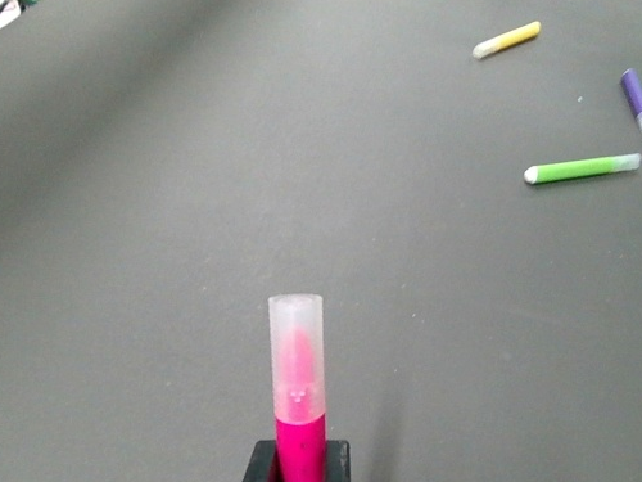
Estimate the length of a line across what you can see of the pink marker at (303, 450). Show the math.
Real size: about 1.4 cm
Edges: (278, 452), (324, 450)
Apparent size = sqrt((324 - 278)^2 + (452 - 450)^2) = 46 px
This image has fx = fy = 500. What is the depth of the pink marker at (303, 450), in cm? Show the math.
Depth = focal length * real size / apparent size = 500 * 1.4 / 46 = 15.2 cm
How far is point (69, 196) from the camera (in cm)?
41.5
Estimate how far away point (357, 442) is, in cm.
30.7
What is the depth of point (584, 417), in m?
0.332
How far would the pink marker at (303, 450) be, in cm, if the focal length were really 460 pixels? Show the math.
Depth = focal length * real size / apparent size = 460 * 1.4 / 46 = 14.0 cm
